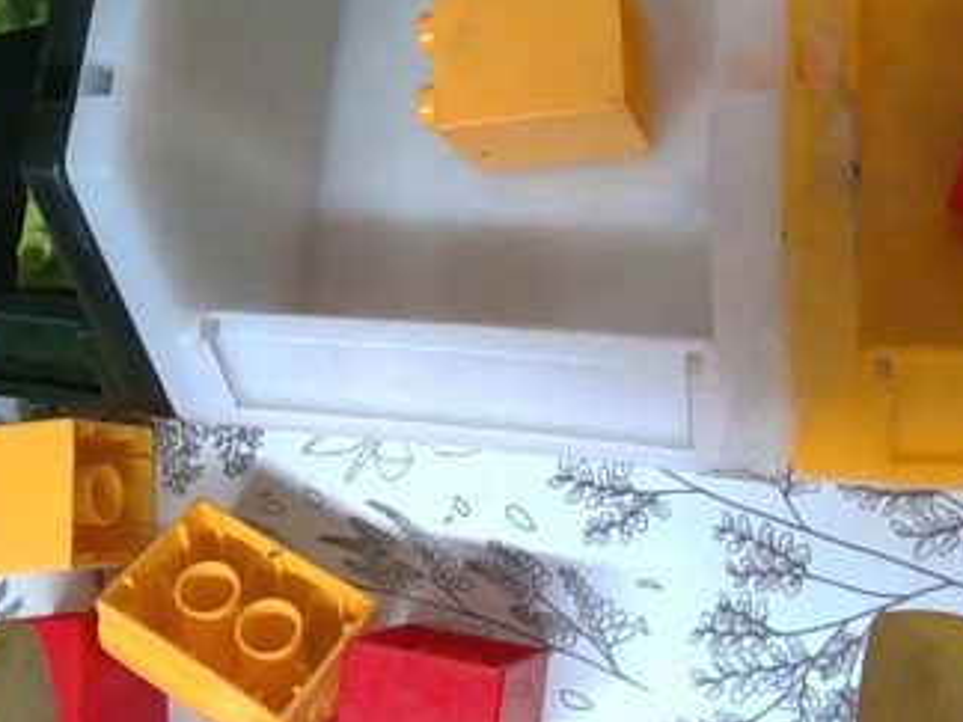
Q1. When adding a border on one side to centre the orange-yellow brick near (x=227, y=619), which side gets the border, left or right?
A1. left

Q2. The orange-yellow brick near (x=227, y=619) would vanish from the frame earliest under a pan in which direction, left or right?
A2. right

